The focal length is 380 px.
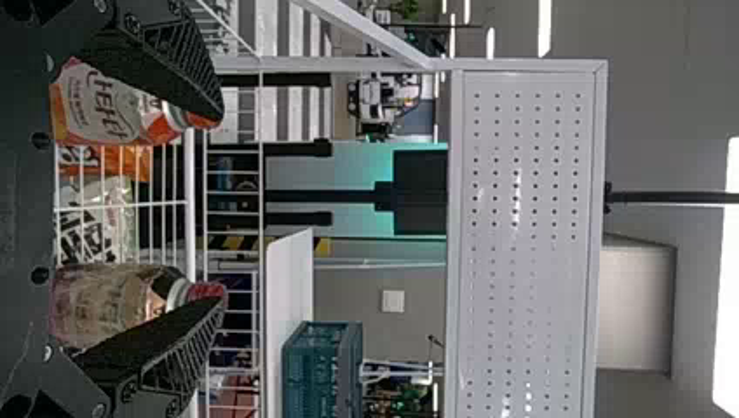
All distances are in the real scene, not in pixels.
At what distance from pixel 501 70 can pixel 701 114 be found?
6.821ft

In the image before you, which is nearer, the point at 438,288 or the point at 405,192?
the point at 405,192

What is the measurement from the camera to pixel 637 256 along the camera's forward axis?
6.596 ft

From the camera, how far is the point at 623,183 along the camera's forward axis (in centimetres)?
237.2

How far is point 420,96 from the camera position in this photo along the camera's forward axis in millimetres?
7796

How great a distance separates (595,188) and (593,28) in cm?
312.0

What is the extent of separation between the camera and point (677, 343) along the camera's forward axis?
1967 mm

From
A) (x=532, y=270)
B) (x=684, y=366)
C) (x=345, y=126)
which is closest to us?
(x=532, y=270)

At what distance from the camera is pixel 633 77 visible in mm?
2380

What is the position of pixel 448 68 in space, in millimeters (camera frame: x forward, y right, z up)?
(469, 98, 173)

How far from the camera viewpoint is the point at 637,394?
224.8 cm

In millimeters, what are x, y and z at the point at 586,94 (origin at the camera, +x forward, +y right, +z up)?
(463, 268, 139)

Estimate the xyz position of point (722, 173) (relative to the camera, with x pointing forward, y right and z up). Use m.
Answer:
(1.752, 1.652, 0.161)

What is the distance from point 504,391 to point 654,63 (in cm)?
254.9

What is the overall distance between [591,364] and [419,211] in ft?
3.175

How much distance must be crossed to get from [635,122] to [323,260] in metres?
2.097

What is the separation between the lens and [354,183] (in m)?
2.120

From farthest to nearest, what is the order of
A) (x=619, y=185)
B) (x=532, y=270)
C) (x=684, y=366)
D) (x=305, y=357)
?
(x=619, y=185), (x=684, y=366), (x=305, y=357), (x=532, y=270)

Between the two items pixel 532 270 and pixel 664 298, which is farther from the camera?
pixel 664 298

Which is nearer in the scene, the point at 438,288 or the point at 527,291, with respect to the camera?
the point at 527,291

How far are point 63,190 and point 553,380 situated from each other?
2.152ft

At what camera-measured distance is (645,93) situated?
2.264 meters

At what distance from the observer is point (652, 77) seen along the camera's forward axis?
2.214 metres
